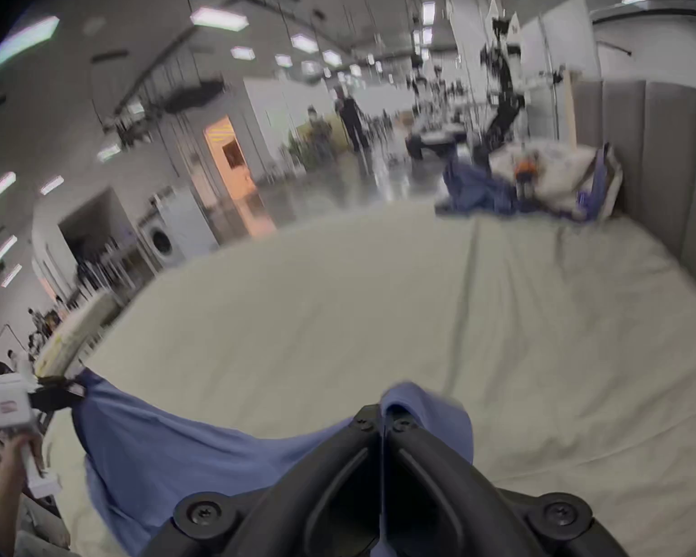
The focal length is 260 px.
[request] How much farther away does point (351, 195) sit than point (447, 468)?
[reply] 2877 mm
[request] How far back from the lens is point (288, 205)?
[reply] 3678 mm
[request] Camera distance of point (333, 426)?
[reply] 222 mm
